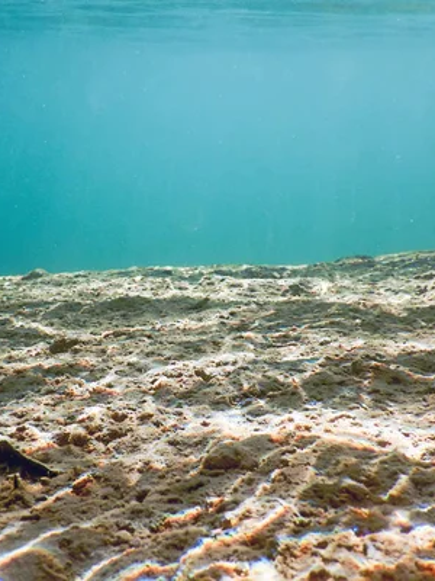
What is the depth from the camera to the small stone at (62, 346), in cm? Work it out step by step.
Edges: (48, 347), (79, 342)
True size across the line of sight: about 27.5 cm
Apparent size = sqrt((79 - 48)^2 + (347 - 342)^2) = 31 px
Focal length: about 540 px
Distance from the camera = focal length * true size / apparent size = 540 * 27.5 / 31 = 479.0 cm
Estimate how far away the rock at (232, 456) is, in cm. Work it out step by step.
Edges: (201, 462), (256, 457)
True size across the line of sight: about 26.7 cm
Apparent size = sqrt((256 - 201)^2 + (462 - 457)^2) = 55 px
Distance from the camera = focal length * true size / apparent size = 540 * 26.7 / 55 = 262.1 cm
